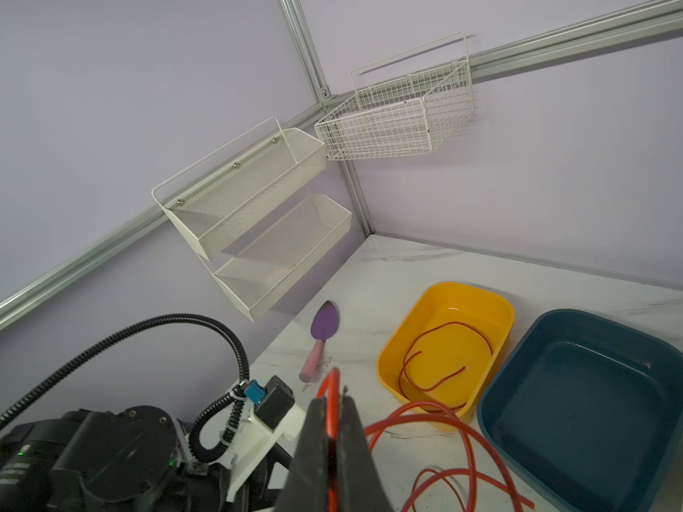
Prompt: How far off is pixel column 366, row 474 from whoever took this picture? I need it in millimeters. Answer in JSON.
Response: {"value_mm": 64}

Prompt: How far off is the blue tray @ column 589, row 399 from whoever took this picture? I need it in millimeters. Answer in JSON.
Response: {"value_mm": 425}

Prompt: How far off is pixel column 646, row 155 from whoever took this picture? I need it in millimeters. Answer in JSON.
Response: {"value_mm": 438}

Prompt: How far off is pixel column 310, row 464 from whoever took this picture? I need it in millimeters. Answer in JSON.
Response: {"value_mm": 67}

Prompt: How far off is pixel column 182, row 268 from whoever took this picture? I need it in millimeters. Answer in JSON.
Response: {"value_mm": 605}

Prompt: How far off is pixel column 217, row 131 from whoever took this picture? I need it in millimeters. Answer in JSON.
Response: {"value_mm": 607}

